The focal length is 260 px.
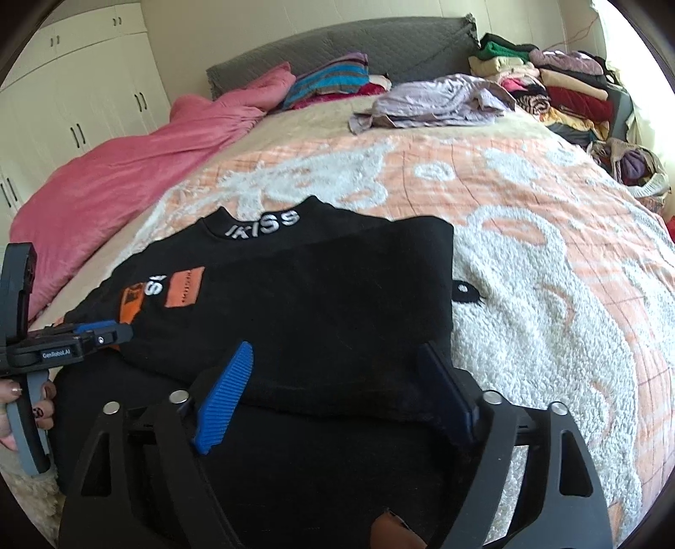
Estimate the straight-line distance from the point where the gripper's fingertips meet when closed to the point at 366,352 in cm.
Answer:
2.4

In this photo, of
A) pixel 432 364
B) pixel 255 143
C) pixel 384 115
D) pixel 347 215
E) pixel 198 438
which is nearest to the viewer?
pixel 198 438

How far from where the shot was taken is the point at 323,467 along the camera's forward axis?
10.1cm

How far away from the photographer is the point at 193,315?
0.204 m

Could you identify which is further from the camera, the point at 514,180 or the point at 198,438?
the point at 514,180

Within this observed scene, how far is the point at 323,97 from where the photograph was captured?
1299 millimetres

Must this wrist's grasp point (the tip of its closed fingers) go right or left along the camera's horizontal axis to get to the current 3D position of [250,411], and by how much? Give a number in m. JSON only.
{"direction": "left", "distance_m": 0.051}

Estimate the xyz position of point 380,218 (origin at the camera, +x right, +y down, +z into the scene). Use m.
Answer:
(0.042, -0.057, 0.241)

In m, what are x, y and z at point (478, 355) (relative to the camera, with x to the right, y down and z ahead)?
(0.087, 0.047, 0.136)

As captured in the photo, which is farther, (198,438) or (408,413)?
(408,413)

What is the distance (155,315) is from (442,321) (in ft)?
0.822

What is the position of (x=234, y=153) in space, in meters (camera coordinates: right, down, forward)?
(-0.339, -0.413, 0.746)

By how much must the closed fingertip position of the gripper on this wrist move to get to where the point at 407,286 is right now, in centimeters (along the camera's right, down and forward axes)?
(4.6, -3.0, 3.8)

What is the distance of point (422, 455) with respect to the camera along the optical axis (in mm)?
96

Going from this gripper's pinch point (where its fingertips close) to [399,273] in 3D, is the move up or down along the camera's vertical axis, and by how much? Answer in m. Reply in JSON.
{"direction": "up", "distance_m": 0.040}

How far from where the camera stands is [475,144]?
0.385 meters

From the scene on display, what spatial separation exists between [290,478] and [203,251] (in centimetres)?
25.3

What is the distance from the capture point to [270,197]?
362mm

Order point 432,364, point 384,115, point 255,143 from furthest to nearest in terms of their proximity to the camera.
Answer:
1. point 255,143
2. point 384,115
3. point 432,364

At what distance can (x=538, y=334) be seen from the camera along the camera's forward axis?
0.131 m

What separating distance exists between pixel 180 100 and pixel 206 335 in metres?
1.667

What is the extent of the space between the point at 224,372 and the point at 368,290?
0.116 m

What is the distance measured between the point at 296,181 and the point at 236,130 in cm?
88.1

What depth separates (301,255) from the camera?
22.2cm

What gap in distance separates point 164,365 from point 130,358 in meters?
0.057

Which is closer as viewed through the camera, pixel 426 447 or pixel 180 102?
pixel 426 447

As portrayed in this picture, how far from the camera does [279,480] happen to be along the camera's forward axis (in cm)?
9.8
